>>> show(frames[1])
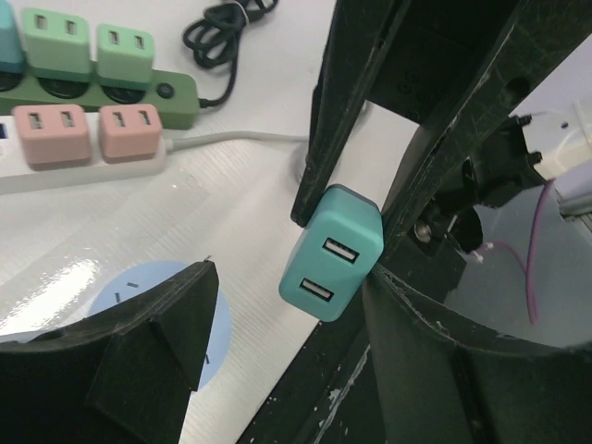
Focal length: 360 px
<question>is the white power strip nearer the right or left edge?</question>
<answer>left</answer>
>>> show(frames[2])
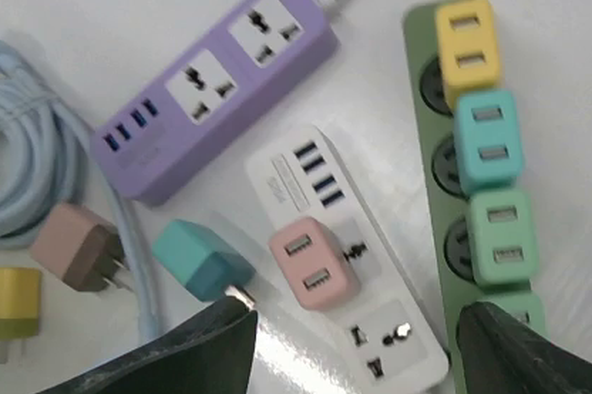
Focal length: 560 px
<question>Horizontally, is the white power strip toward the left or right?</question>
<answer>right</answer>
